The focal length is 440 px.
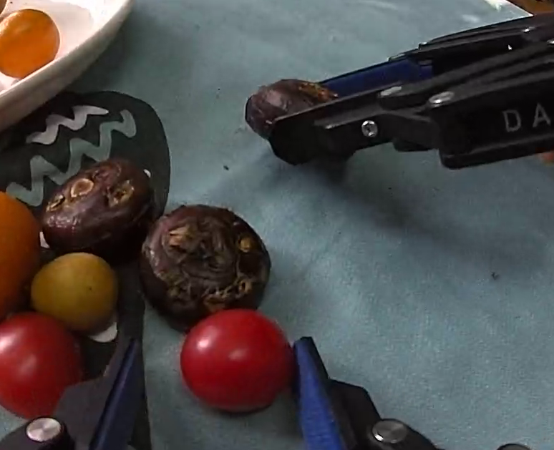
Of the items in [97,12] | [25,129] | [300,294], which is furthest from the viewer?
[97,12]

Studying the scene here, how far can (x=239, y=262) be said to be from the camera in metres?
0.134

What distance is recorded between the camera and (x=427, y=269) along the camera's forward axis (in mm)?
162

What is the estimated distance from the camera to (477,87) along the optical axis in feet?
0.325

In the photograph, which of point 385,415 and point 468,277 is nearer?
point 385,415

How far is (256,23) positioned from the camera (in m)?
0.262

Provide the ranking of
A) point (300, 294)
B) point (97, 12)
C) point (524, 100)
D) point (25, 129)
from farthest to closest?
1. point (97, 12)
2. point (25, 129)
3. point (300, 294)
4. point (524, 100)

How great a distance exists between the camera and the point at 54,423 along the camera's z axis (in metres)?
0.070

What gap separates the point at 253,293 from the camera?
13.2 cm

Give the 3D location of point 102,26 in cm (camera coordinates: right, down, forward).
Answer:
(-8.0, -9.5, 18.1)

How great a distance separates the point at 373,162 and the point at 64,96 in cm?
15.6

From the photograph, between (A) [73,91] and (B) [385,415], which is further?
(A) [73,91]

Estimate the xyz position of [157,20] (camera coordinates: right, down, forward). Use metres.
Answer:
(-0.074, -0.135, 0.259)

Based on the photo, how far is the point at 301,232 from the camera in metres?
0.166

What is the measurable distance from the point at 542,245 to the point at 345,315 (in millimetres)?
103

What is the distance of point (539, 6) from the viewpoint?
1043 millimetres

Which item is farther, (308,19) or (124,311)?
(308,19)

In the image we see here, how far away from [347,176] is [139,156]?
0.295 ft

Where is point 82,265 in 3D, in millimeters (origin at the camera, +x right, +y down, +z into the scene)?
(-59, 12, 124)

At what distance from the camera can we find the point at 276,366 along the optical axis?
0.112m

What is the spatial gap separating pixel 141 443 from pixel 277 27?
0.244 meters

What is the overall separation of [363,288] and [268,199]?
0.052m

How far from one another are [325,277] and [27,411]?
4.17 inches
